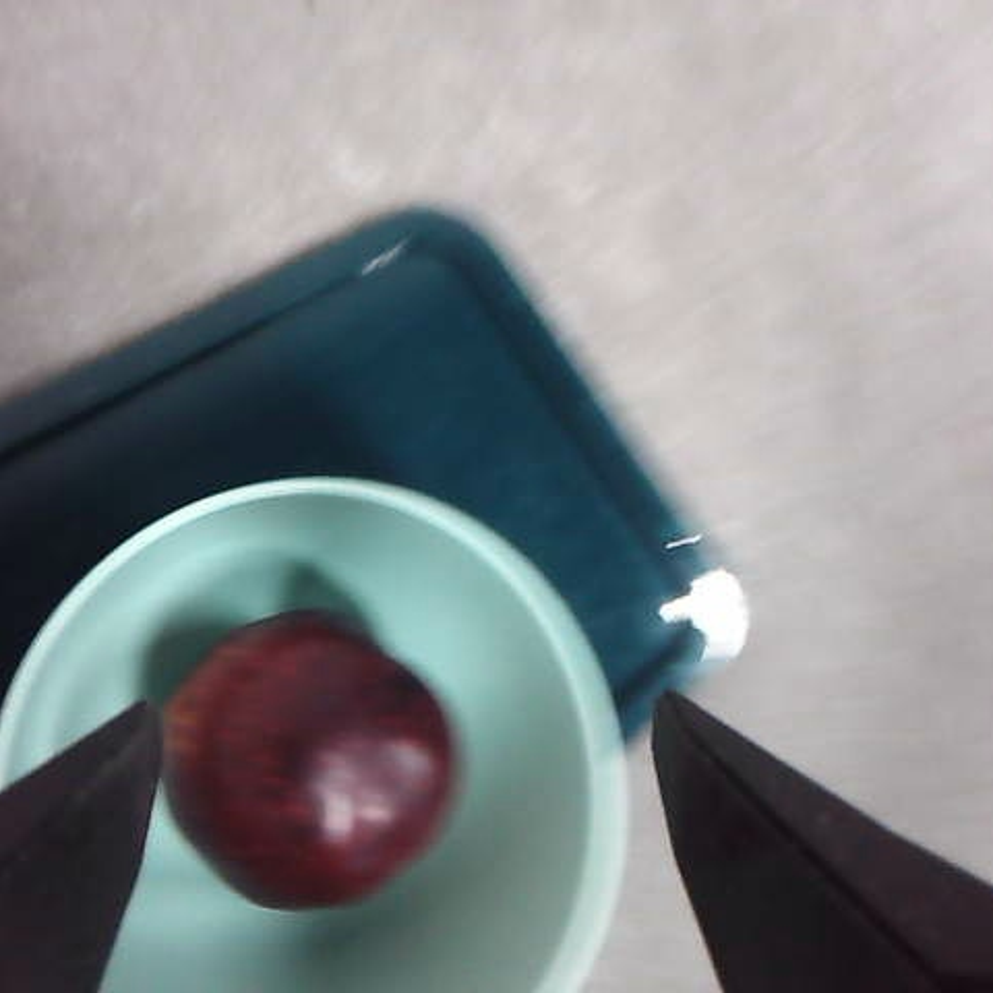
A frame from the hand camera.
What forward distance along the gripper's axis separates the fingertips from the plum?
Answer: ~0.044 metres
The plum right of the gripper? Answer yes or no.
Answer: no
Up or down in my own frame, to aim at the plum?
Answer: down
